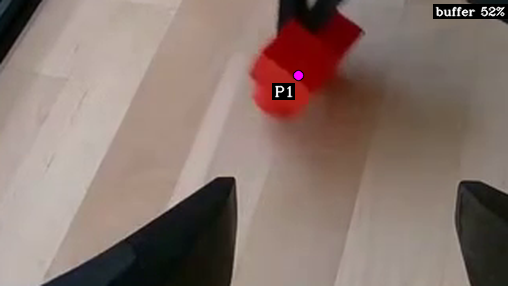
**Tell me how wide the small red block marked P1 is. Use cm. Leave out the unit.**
3.4

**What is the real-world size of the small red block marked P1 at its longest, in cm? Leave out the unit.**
6.6

